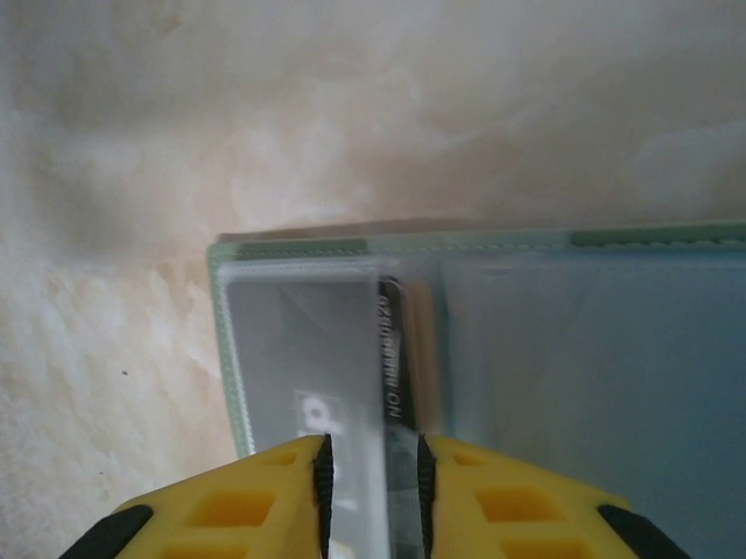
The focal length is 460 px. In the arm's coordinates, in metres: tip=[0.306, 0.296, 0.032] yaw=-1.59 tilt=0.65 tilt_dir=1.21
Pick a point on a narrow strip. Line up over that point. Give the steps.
Narrow strip: pixel (392, 351)
Going straight down, the gripper lands at: (405, 432)
Gap right in the image ≈ -0.003 m
Gap up in the image ≈ 0.019 m
Image right, in the arm's axes = (cos(yaw), sin(yaw)) = (cos(-1.59), sin(-1.59)) = (-0.019, -1.000)
Image up, in the arm's axes = (-sin(yaw), cos(yaw)) = (1.000, -0.019)
Move = gap right * image right + gap up * image up = -0.003 * (-0.019, -1.000) + 0.019 * (1.000, -0.019) = (0.019, 0.003) m
Target = tip + move = (0.306, 0.296) + (0.019, 0.003) = (0.325, 0.299) m
Distance to move = sqrt(0.019^2 + 0.003^2) = 0.019 m
Already lined up (within 0.02 m)? 0.019 < 0.02, so yes
